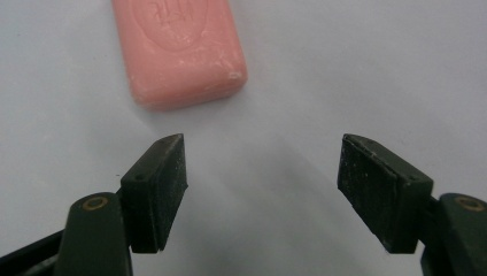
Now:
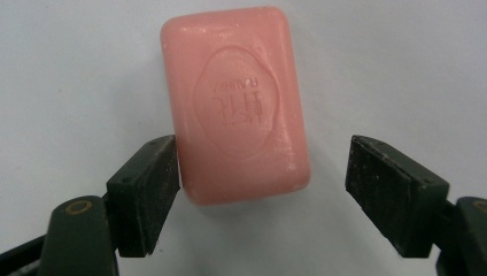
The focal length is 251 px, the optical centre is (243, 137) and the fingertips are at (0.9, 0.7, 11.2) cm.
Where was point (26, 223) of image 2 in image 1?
out of view
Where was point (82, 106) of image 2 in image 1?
[39, 47]
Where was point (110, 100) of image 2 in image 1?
[66, 40]
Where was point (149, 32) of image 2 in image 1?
out of view
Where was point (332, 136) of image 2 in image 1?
[273, 57]
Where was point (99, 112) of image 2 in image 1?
[56, 50]
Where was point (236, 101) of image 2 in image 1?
[170, 4]
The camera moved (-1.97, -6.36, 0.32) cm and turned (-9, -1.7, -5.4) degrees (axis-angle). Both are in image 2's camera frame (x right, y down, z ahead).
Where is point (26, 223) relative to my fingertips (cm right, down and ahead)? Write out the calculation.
In image 1: out of view, so can't triangulate
Estimated depth ≈ 12.1 cm
Right of the camera = (x - centre x) · depth / focal length = (26 - 243) · 12.1 / 251 = -10.5 cm
Down from the camera = (y - centre y) · depth / focal length = (223 - 137) · 12.1 / 251 = 4.1 cm
Offset = (right, down, depth) - fingertips = (-10.5, 4.1, 12.1) - (0.9, 0.7, 11.2) = (-11.4, 3.4, 0.9) cm
Would the fingertips close on that exact spot? no
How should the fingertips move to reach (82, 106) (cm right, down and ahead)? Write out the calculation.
In image 1: (39, 47)
Lens distortion: small
Corrected for the turn = (39, 47) rotated by (9, 1.7, 5.4) degrees = (47, -18)
Disparity in y = -18 - 106 = -124 px
Pixels from centre = -18 - 137 = -155 px
Depth = (focal length · move down - pixels from centre · move ahead) / disparity = (251 · (-6.36) - (-155) · 0.32) / (-124) = (-1596.36 - (-49.6)) / (-124) = -1546.76 / (-124) = 12.5 cm
Right of the camera = (x - centre x) · depth / focal length = (82 - 243) · 12.5 / 251 = -8.0 cm
Down from the camera = (y - centre y) · depth / focal length = (106 - 137) · 12.5 / 251 = -1.5 cm
Offset = (right, down, depth) - fingertips = (-8.0, -1.5, 12.5) - (0.9, 0.7, 11.2) = (-8.9, -2.2, 1.3) cm
Would the fingertips close on that exact spot? no
